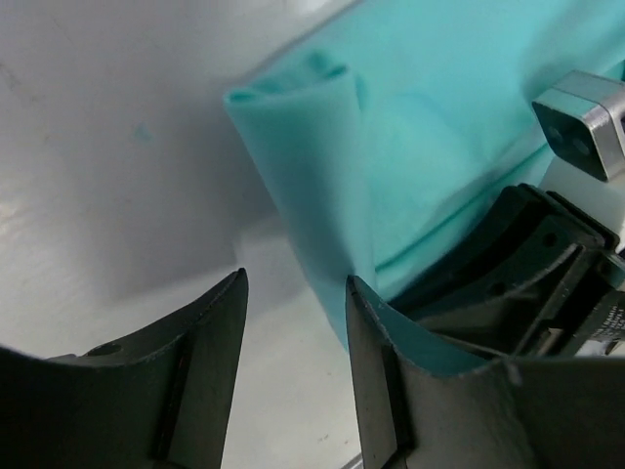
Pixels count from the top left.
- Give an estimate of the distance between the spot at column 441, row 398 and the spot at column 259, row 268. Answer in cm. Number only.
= 12.7
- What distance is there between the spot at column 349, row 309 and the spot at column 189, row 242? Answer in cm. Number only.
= 6.4
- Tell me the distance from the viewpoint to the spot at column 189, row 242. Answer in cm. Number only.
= 14.2
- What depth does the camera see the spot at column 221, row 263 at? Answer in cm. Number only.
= 15.5
